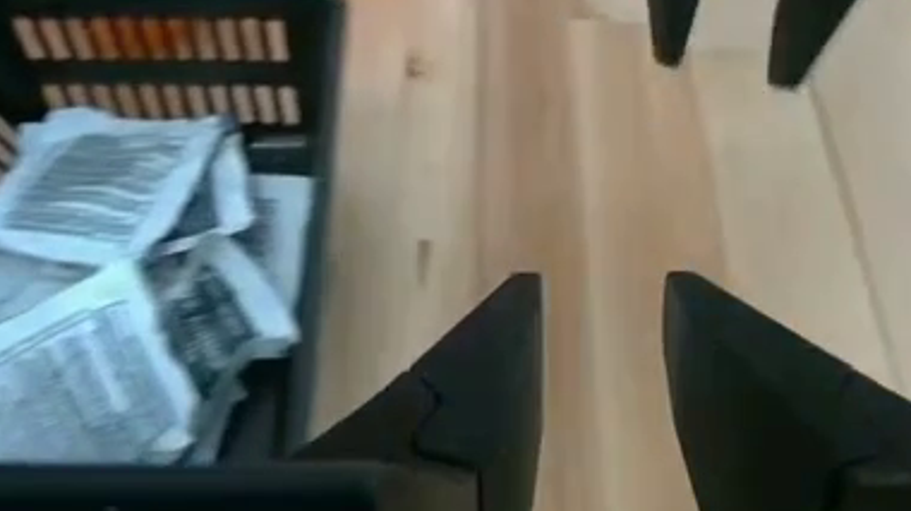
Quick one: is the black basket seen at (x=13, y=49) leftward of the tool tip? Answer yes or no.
yes
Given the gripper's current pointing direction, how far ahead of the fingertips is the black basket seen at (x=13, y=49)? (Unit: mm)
For the fingertips to be even with the black basket seen at (x=13, y=49), the arm must advance 126 millimetres.
